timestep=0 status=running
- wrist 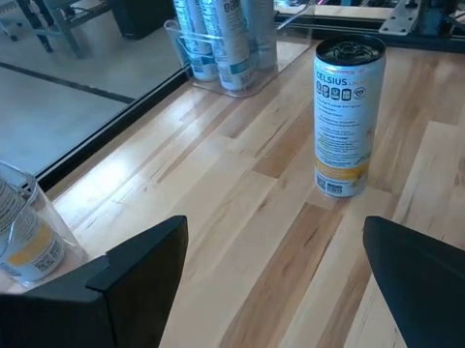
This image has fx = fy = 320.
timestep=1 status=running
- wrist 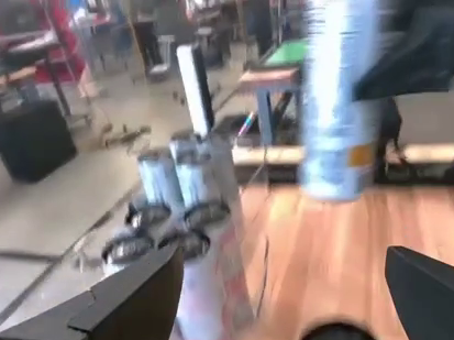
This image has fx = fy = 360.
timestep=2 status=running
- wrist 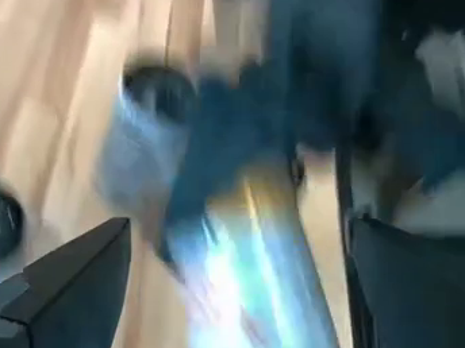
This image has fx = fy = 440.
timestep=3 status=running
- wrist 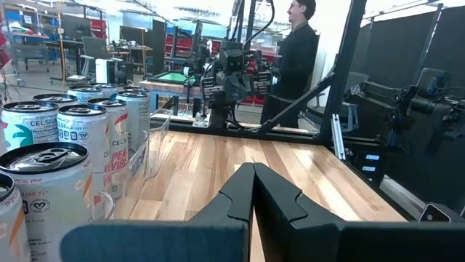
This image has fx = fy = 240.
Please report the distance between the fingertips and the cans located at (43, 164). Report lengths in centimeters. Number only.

16.6

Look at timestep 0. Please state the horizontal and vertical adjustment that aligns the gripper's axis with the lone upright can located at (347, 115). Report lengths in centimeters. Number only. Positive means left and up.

(-6.9, 1.4)

